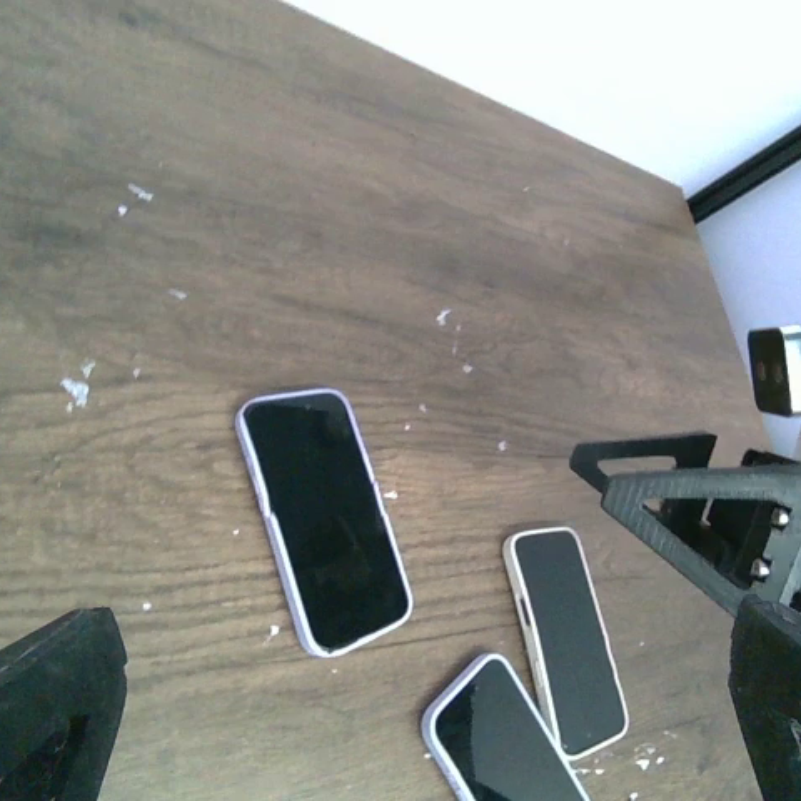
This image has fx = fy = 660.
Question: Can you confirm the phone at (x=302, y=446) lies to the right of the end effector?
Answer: No

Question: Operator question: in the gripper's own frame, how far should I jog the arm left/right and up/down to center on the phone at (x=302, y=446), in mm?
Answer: Left by 72 mm and down by 115 mm

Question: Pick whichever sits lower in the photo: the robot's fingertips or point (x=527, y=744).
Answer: Point (x=527, y=744)

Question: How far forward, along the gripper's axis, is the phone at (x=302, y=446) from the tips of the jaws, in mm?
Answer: 274 mm

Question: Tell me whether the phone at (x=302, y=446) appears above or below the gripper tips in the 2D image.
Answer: Above

